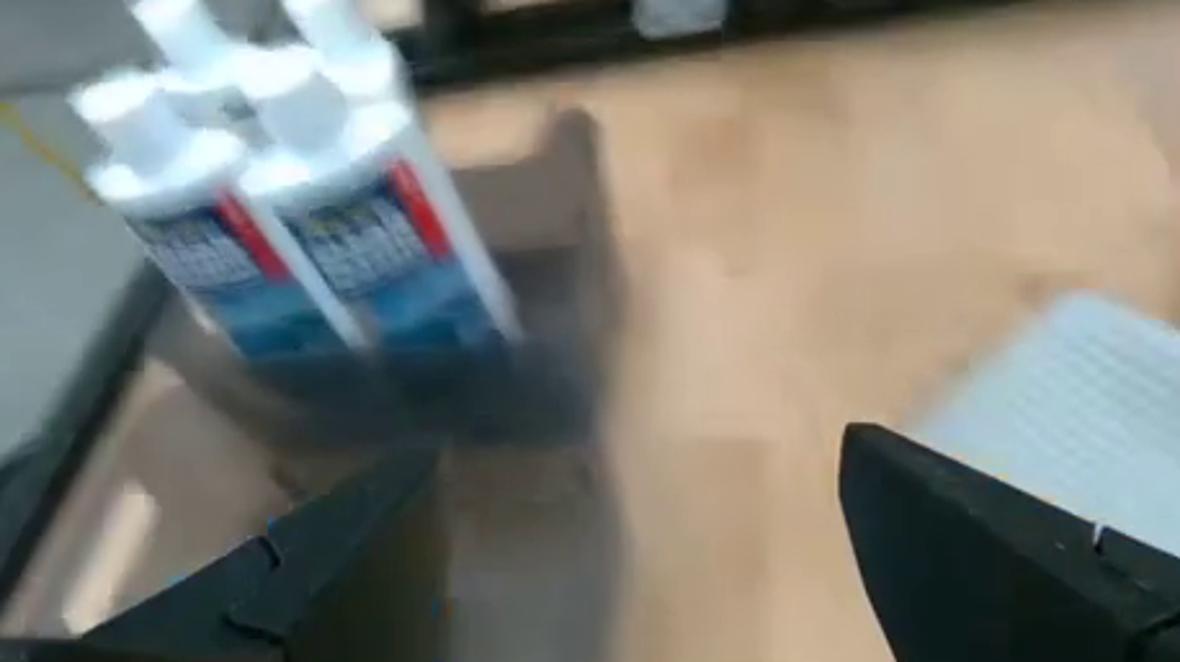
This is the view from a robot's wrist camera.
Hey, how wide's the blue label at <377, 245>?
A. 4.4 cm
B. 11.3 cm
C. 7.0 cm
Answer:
A.
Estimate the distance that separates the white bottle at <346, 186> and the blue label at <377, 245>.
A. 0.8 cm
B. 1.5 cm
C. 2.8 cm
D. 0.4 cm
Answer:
C.
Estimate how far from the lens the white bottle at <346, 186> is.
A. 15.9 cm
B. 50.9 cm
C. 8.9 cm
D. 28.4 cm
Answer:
D.
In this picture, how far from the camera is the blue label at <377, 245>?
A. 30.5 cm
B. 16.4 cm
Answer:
A.
